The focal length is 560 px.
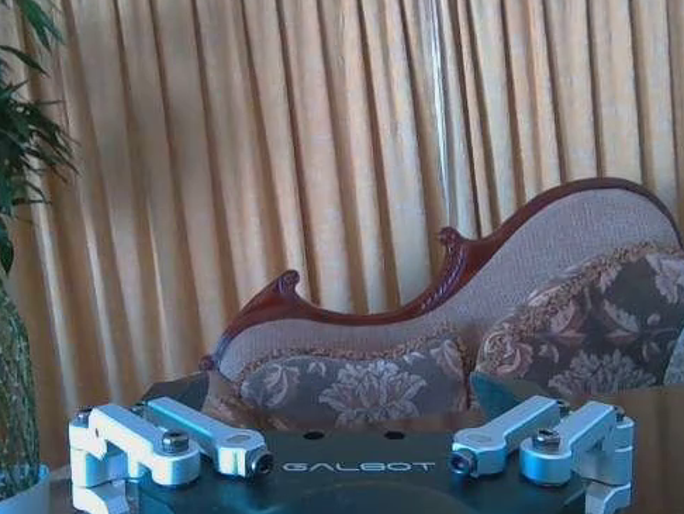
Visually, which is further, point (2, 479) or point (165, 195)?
point (165, 195)

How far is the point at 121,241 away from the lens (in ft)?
7.78

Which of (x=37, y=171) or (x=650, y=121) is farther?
(x=650, y=121)

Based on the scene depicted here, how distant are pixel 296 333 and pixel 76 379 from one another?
46.58 inches

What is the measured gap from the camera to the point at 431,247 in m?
2.44

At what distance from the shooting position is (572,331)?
166.1cm

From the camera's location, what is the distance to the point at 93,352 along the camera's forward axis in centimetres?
237.8

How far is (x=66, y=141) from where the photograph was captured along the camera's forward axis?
222.7cm

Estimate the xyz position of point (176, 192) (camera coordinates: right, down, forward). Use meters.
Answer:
(-0.719, -0.281, 2.375)

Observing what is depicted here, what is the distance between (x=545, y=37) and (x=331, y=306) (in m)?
1.50

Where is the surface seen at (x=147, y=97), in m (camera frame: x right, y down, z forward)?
(-0.834, -0.681, 2.327)

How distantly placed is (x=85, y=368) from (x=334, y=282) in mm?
1157

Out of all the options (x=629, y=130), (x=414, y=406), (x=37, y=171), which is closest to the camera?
(x=414, y=406)

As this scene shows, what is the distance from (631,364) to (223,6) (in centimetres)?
203.4

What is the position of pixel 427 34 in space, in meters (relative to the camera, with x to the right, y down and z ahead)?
(0.363, -0.953, 2.388)

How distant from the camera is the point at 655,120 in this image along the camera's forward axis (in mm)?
2517

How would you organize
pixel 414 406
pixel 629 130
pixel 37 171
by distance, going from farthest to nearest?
pixel 629 130, pixel 37 171, pixel 414 406

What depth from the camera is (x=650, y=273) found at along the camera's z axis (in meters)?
1.68

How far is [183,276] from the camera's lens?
2420 mm

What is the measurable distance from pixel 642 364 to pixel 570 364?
8.18 inches

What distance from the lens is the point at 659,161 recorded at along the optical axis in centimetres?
253.2

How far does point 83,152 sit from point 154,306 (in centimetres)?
72.9
